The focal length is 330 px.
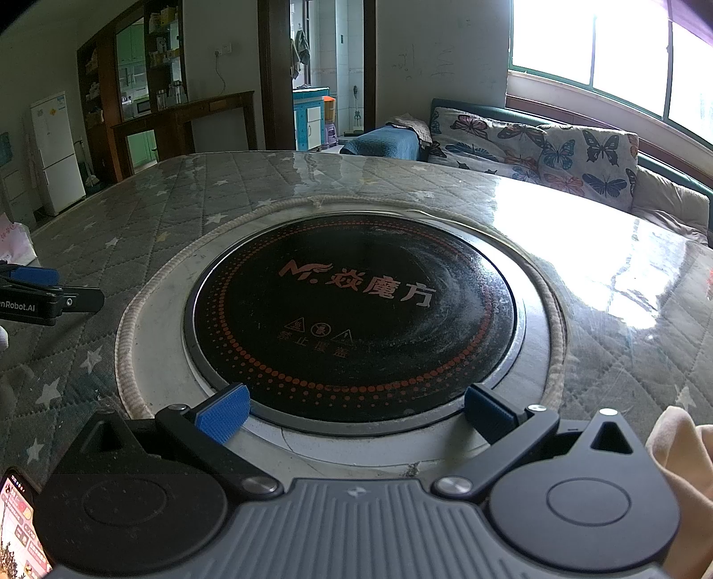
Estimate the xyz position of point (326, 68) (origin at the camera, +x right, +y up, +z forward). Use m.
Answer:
(-0.420, 3.100, 3.381)

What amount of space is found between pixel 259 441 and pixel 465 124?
1745 mm

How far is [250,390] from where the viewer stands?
0.160 m

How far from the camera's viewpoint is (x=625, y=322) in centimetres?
19.1

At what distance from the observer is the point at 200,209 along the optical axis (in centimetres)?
33.9

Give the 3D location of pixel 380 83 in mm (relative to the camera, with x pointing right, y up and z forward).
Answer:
(128, 1389, 1662)

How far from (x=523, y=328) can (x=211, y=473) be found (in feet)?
0.634

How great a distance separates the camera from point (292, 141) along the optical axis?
7.636 ft

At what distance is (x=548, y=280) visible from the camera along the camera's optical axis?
0.761ft

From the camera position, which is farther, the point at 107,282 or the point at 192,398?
the point at 107,282

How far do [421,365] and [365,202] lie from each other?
0.222m

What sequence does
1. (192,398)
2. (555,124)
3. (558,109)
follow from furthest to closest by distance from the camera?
1. (558,109)
2. (555,124)
3. (192,398)

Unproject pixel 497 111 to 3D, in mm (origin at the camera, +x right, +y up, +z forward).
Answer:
(743, 1074, 1423)

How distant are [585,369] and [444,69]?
6.493ft

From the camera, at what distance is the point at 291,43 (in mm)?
1825

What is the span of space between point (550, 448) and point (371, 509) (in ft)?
0.186

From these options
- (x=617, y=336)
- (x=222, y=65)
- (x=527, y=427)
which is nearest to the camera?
(x=527, y=427)

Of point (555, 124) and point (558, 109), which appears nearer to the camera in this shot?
point (555, 124)

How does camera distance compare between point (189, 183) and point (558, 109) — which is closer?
point (189, 183)

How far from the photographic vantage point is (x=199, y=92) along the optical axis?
206.5cm

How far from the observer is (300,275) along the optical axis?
0.238 m

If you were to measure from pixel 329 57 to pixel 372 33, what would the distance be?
7.992 ft

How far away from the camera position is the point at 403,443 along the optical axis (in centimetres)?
13.8
